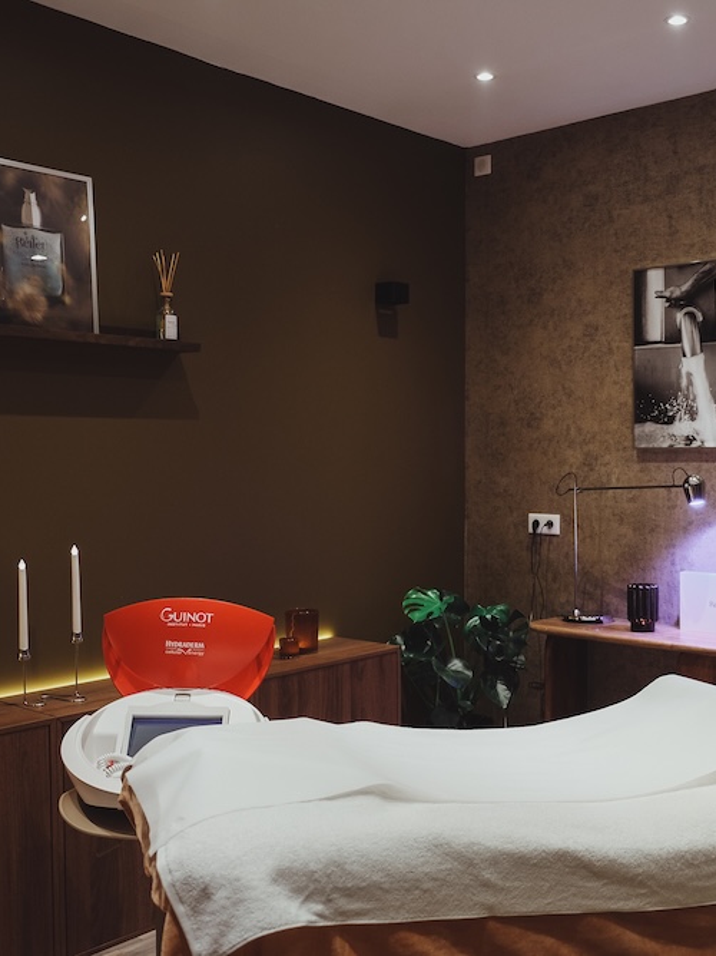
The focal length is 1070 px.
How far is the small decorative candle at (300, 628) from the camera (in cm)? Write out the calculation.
Edges: (302, 607), (302, 654)
Actual size: about 16.2 cm
Size in pixels = 654 - 607 = 47 px
Depth = focal length * actual size / size in pixels = 1070 * 16.2 / 47 = 368.8 cm
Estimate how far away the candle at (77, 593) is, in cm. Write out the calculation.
Edges: (76, 545), (77, 642)
Actual size: about 28.0 cm
Size in pixels = sqrt((77 - 76)^2 + (642 - 545)^2) = 97 px
Depth = focal length * actual size / size in pixels = 1070 * 28.0 / 97 = 308.9 cm
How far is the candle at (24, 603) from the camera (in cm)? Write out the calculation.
Edges: (22, 558), (24, 660)
Actual size: about 28.8 cm
Size in pixels = sqrt((24 - 22)^2 + (660 - 558)^2) = 102 px
Depth = focal length * actual size / size in pixels = 1070 * 28.8 / 102 = 302.1 cm
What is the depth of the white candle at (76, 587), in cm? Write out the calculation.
Edges: (75, 544), (76, 641)
Actual size: about 28.0 cm
Size in pixels = sqrt((76 - 75)^2 + (641 - 544)^2) = 97 px
Depth = focal length * actual size / size in pixels = 1070 * 28.0 / 97 = 308.9 cm
